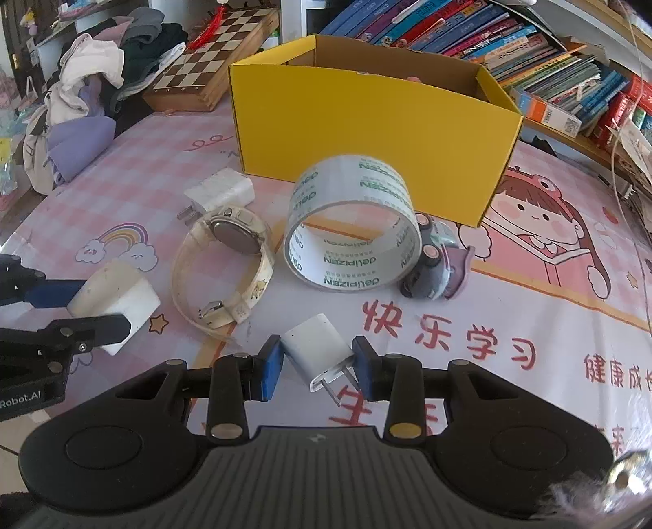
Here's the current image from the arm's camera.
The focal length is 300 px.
Input: Please tell me the depth of the spot at 562,156 as seen from the camera. (Unit: mm) Answer in a sentence.
Output: From the viewpoint of this photo, the spot at 562,156 is 431 millimeters away.
Input: From this vantage point, how far off is the spot at 551,271, in mm? Answer in a sentence.
Output: The distance from the camera to the spot at 551,271 is 225 millimeters.
Input: The spot at 248,88 and the spot at 144,86: which of them is farther from the lens? Answer in a sentence.
Output: Out of the spot at 248,88 and the spot at 144,86, the one further from the camera is the spot at 144,86.
Input: Which one is more distant from the lens: the spot at 259,409 or the spot at 242,261? Answer in a sentence.
Output: Between the spot at 259,409 and the spot at 242,261, the greater distance from the camera belongs to the spot at 242,261.
Input: Camera distance of the spot at 134,56, in mm? Answer in a sentence.
Output: In camera coordinates, the spot at 134,56 has a depth of 389 millimeters.
